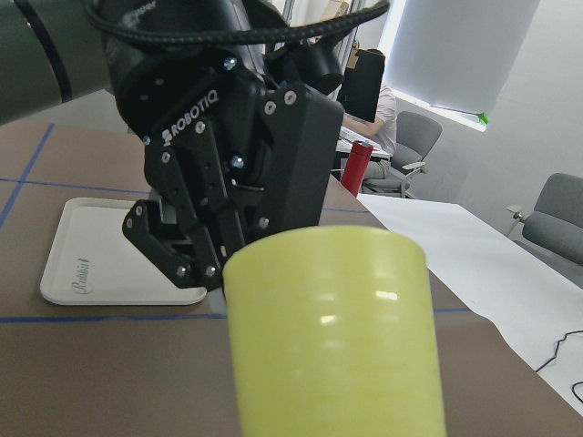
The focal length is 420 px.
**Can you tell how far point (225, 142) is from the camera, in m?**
Depth: 0.195 metres.

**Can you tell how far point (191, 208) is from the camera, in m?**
Depth: 0.202 metres.

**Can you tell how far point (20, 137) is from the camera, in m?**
Depth: 1.005 metres.

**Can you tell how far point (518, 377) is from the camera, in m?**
Depth: 0.645 metres.

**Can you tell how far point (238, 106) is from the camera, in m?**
Depth: 0.189 metres.

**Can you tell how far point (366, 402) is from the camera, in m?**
Depth: 0.119 metres.

